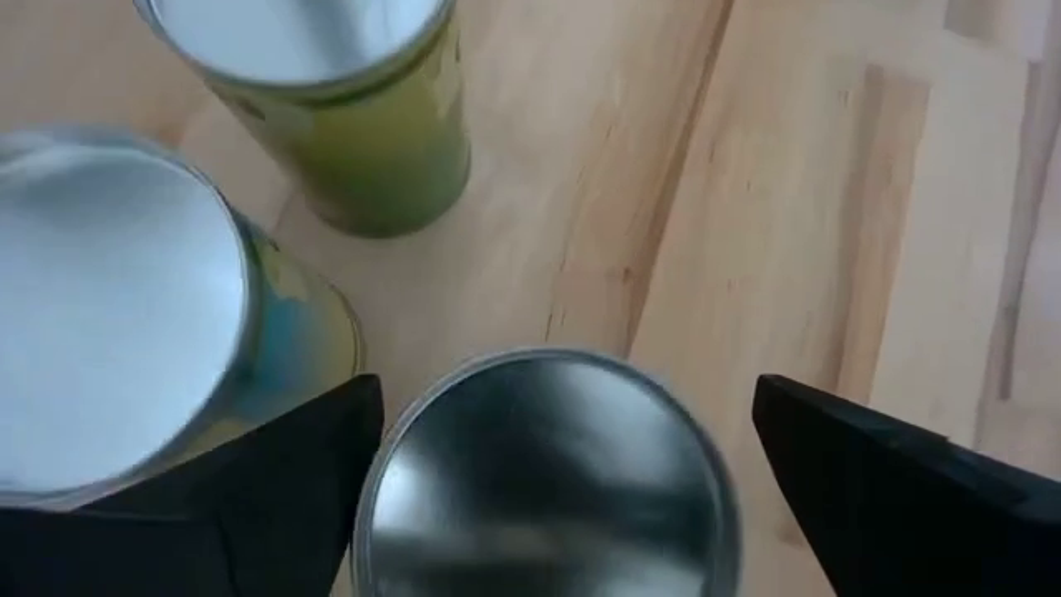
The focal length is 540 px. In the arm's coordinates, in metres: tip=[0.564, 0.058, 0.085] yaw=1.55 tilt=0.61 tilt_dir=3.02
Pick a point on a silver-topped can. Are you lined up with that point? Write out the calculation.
Silver-topped can: at (174, 337)
Spot straight below the gripper: (580, 394)
Error right in the image ≈ -0.074 m
Error up in the image ≈ 0.008 m
Image right, in the arm's axes = (cos(yaw), sin(yaw)) = (cos(1.55), sin(1.55)) = (0.021, 1.000)
Image up, in the arm's axes = (-sin(yaw), cos(yaw)) = (-1.000, 0.021)
Move = error right × image right + error up × image up = -0.074 × (0.021, 1.000) + 0.008 × (-1.000, 0.021) = (-0.010, -0.074) m
Goal = tip + move = (0.564, 0.058) + (-0.010, -0.074) = (0.554, -0.016) m
Distance to move = √((-0.010)² + (-0.074)²) = 0.075 m
Lined up (within 0.02 m)? 0.075 ≥ 0.02, so no
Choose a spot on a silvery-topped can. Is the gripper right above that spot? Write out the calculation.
Silvery-topped can: at (334, 72)
Spot straight below the gripper: (580, 394)
Error right in the image ≈ -0.050 m
Error up in the image ≈ 0.062 m
Image right, in the arm's axes = (cos(yaw), sin(yaw)) = (cos(1.55), sin(1.55)) = (0.021, 1.000)
Image up, in the arm's axes = (-sin(yaw), cos(yaw)) = (-1.000, 0.021)
Move = error right × image right + error up × image up = -0.050 × (0.021, 1.000) + 0.062 × (-1.000, 0.021) = (-0.063, -0.049) m
Goal = tip + move = (0.564, 0.058) + (-0.063, -0.049) = (0.501, 0.009) m
Distance to move = √((-0.063)² + (-0.049)²) = 0.080 m
Lined up (within 0.02 m)? 0.080 ≥ 0.02, so no
